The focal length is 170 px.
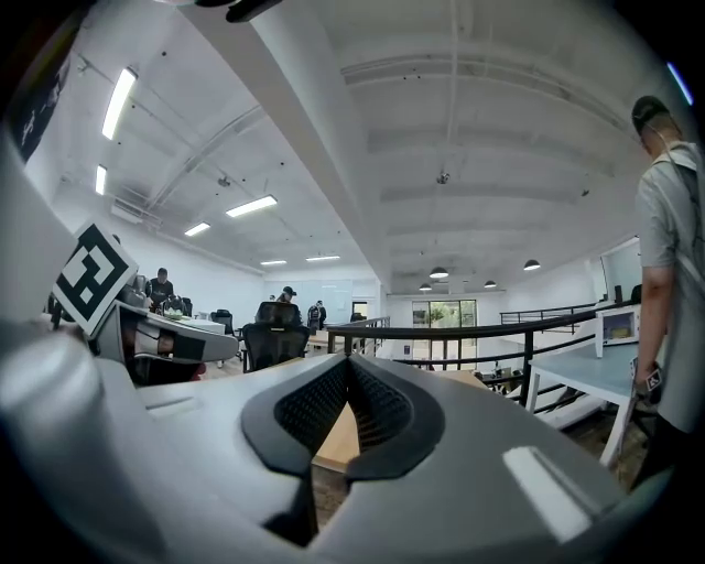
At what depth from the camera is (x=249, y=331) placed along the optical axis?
107.5 cm

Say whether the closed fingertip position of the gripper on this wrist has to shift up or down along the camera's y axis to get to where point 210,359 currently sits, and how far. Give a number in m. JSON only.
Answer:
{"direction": "down", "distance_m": 0.027}

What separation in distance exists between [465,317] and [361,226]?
22.393ft

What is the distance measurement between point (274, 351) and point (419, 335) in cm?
109.3

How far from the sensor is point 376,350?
3.694 metres

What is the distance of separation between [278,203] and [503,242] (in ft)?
24.266

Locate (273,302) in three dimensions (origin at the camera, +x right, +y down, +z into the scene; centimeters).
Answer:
(-57.8, 19.8, 115.8)

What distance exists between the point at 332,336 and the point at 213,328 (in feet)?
7.692

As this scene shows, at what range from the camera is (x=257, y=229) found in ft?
16.534

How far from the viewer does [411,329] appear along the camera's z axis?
111.9 cm

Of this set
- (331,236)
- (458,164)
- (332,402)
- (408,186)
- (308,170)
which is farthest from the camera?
(331,236)

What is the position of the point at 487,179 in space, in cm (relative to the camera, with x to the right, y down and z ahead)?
(284.2, -202.6, 260.8)

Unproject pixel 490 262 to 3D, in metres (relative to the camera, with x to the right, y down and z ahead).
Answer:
(6.014, -0.560, 5.951)

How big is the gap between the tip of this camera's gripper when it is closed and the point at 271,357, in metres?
1.371

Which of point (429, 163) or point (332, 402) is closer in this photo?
point (332, 402)

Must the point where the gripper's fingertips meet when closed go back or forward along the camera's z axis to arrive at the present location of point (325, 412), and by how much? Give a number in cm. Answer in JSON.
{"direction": "back", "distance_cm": 2.5}

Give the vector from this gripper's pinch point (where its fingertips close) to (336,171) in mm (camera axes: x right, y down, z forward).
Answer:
(-112, -872, 1069)

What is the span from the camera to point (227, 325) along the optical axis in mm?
3040

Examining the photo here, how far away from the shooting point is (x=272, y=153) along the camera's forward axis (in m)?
2.406

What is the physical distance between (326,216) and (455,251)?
4.875m

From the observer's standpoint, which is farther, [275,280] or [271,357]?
[275,280]

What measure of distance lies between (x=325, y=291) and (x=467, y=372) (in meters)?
5.669

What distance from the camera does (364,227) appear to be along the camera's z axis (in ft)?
6.900

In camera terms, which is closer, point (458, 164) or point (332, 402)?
point (332, 402)

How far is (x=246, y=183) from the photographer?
9.985 ft

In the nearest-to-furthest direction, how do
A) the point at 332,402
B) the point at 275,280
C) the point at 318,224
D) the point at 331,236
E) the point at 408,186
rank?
the point at 332,402 → the point at 408,186 → the point at 318,224 → the point at 331,236 → the point at 275,280

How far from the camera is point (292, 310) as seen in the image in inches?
48.62
